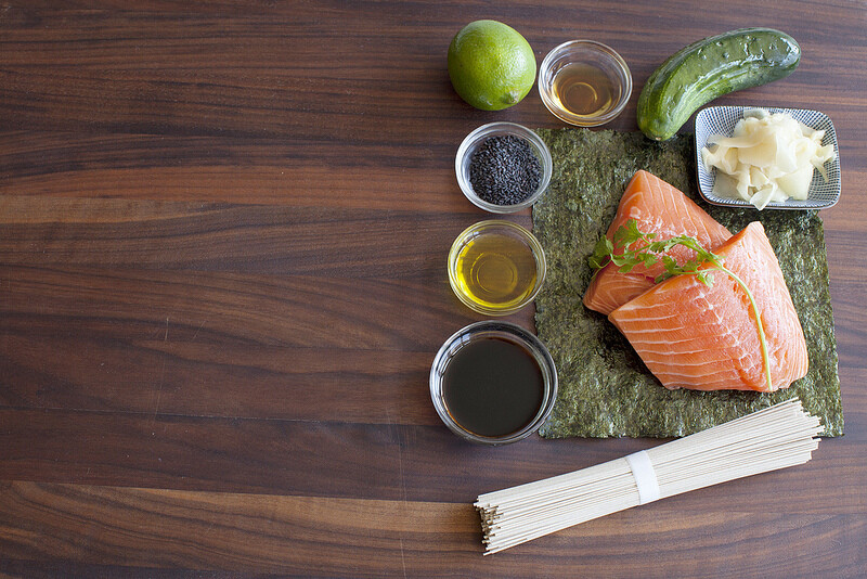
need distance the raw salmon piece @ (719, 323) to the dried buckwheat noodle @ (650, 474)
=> 103 mm.
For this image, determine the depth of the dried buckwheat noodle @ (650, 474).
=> 531 mm.
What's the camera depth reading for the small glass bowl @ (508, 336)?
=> 549 mm.
